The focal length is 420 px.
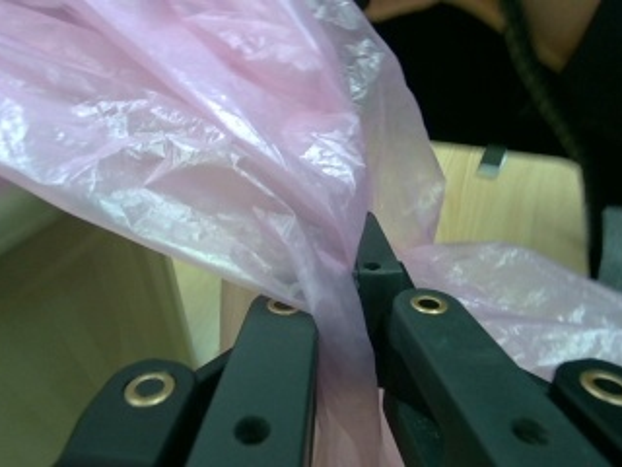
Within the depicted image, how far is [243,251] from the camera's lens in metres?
0.084

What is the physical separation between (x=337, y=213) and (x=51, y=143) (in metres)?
0.061

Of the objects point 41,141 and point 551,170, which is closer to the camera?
point 41,141

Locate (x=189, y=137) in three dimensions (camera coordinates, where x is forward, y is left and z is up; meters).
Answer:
(0.088, 0.026, 0.020)

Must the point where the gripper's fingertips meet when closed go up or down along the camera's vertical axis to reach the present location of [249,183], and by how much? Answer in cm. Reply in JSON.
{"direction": "up", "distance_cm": 1.8}

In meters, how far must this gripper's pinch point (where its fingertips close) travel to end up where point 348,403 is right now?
0.039

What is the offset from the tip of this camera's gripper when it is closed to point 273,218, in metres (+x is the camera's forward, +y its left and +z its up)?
(-0.029, 0.014, 0.010)

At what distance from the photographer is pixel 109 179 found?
8.4 centimetres

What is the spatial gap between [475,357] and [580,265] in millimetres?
340

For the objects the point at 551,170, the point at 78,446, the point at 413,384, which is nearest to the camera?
the point at 78,446

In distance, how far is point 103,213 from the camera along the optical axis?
0.082 metres

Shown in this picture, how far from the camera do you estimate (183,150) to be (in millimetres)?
87

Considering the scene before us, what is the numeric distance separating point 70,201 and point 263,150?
3.9cm

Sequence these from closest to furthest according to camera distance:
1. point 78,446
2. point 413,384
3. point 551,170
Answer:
point 78,446, point 413,384, point 551,170

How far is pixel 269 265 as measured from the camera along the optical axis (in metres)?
0.083

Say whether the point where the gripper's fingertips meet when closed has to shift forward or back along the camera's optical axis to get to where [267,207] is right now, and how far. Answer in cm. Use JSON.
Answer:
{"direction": "back", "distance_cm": 2.8}

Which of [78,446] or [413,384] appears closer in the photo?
[78,446]

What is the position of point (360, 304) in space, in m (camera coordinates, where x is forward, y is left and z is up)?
(0.083, -0.010, -0.014)

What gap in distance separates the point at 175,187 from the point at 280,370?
45 millimetres

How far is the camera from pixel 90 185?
0.270 ft

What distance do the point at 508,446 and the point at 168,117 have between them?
0.084 m

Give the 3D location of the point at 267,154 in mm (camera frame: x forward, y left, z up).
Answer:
(85, 9, 16)

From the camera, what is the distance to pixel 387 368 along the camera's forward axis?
0.083 metres

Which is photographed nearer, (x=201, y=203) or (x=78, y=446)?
(x=78, y=446)

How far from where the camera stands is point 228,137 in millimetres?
87

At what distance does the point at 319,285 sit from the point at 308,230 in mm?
13

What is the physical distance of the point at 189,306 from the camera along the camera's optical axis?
1.095 feet
